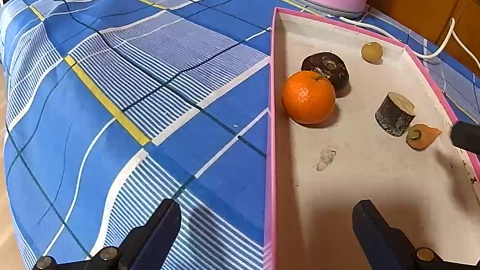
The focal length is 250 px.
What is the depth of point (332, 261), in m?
0.125
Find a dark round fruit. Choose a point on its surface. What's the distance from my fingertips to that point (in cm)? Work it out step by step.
Where the fingertips would meet: pixel (265, 197), depth ≈ 13.1 cm
Dark round fruit: pixel (327, 64), depth ≈ 21.2 cm
Forward = object depth - fingertip depth = 21.2 - 13.1 = 8.1 cm
Right of the fingertips ≈ 5.5 cm
Down from the fingertips ≈ -9.4 cm
Straight-line distance = √(forward² + right² + down²) = √(8.1² + 5.5² + (-9.4)²) = 13.6 cm
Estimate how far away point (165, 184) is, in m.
0.138
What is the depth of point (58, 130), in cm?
16.0
